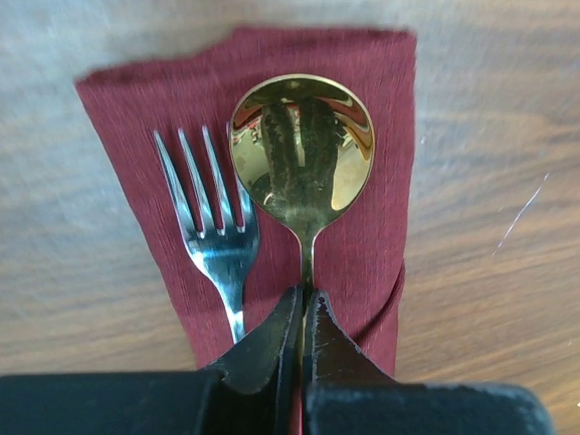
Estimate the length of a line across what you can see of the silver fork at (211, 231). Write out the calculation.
Physical size ≈ 2.5 cm
Edges: (183, 240), (255, 220)
Apparent size = sqrt((255 - 183)^2 + (240 - 220)^2) = 75 px
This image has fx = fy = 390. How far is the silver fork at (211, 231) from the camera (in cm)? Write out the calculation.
Depth = focal length * physical size / apparent size = 390 * 2.5 / 75 = 13.0 cm
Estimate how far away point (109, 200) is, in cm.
13.8
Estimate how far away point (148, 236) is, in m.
0.13
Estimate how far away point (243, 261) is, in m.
0.14
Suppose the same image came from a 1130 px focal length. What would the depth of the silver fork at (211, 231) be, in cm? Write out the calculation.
Depth = focal length * physical size / apparent size = 1130 * 2.5 / 75 = 37.7 cm
